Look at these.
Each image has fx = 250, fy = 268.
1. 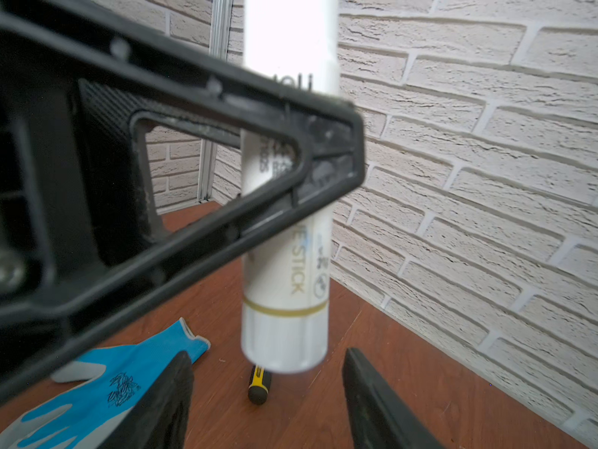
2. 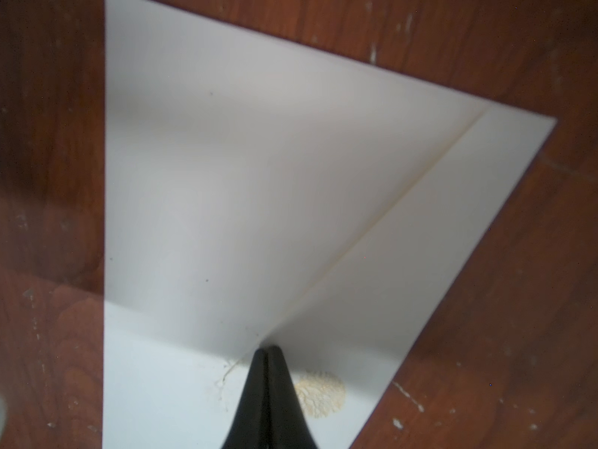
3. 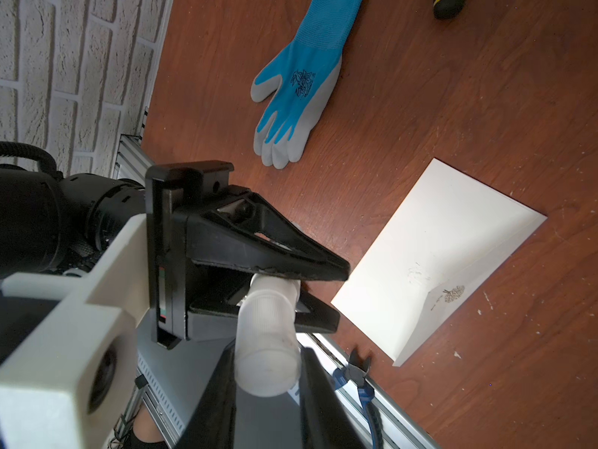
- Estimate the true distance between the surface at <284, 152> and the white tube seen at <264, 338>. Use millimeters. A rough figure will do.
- 314 mm
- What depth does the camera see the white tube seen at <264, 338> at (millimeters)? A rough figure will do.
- 86 mm
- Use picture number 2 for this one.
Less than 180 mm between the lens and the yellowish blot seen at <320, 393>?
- yes
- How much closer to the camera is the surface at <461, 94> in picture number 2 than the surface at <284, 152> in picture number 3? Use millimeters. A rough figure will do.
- 304 mm
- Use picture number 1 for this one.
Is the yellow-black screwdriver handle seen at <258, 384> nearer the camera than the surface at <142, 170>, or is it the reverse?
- the surface at <142, 170>
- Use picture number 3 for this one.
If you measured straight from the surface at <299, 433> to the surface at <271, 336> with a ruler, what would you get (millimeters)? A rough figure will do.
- 450 mm
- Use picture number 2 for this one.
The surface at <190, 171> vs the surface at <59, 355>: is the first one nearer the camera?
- yes
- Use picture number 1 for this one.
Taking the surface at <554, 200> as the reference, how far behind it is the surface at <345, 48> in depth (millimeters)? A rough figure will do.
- 83 mm
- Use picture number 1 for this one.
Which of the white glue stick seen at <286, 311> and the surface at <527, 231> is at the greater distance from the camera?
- the surface at <527, 231>
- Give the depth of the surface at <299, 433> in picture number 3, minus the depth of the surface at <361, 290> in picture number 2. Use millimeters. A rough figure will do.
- 346 mm
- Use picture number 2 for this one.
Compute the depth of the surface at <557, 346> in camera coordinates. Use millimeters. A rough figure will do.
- 91 mm
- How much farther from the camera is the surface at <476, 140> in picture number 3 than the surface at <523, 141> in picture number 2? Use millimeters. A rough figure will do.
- 218 mm
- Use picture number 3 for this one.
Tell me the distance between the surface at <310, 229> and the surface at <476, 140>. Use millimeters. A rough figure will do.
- 213 mm
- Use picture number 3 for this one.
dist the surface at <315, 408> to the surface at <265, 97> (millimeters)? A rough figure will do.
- 391 mm
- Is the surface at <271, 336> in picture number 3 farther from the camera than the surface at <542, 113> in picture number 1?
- no
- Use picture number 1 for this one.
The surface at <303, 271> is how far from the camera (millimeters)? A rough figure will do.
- 61 mm
